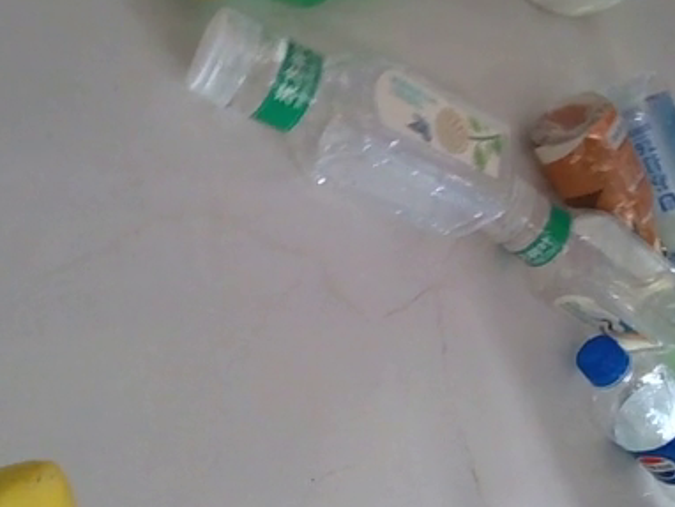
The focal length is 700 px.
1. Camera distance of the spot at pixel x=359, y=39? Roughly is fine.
Judging by eye, the spot at pixel x=359, y=39 is 38cm from the camera.
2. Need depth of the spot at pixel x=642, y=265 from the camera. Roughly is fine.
From the lens, the spot at pixel x=642, y=265 is about 43cm away.
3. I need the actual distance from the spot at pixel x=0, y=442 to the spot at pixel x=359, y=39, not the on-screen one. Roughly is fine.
The distance from the spot at pixel x=0, y=442 to the spot at pixel x=359, y=39 is 26cm.
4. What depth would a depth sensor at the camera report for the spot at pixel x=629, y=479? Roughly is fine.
Seen from the camera, the spot at pixel x=629, y=479 lies at a depth of 47cm.
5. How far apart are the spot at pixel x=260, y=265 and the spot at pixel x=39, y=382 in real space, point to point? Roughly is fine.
The segment joining the spot at pixel x=260, y=265 and the spot at pixel x=39, y=382 has a length of 10cm.
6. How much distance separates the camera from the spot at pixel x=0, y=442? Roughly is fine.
In this image, the depth of the spot at pixel x=0, y=442 is roughly 26cm.
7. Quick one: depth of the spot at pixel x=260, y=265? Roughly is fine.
The spot at pixel x=260, y=265 is at a depth of 33cm.
